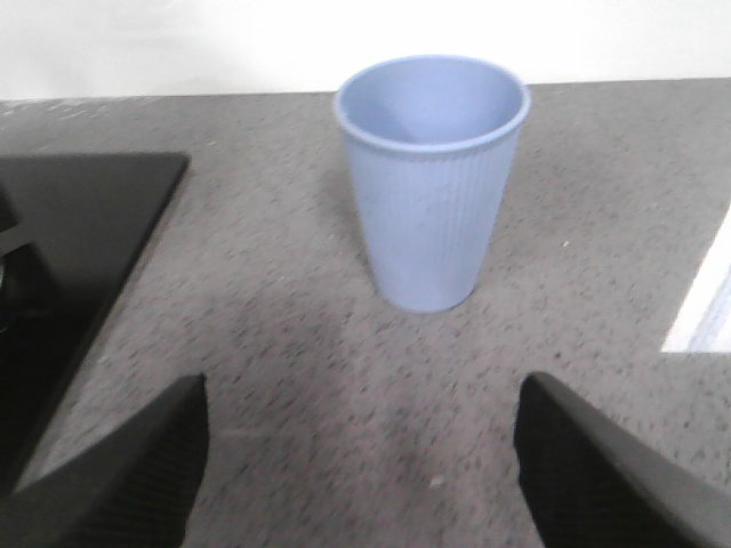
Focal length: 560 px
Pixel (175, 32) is 0.054 m above the counter.
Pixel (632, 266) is 0.000 m above the counter.
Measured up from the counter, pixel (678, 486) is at 0.148 m.
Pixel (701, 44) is 0.026 m above the counter.
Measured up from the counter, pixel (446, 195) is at 0.085 m.
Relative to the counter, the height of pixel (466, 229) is 0.061 m.
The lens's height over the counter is 0.223 m.
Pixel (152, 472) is 0.144 m above the counter.
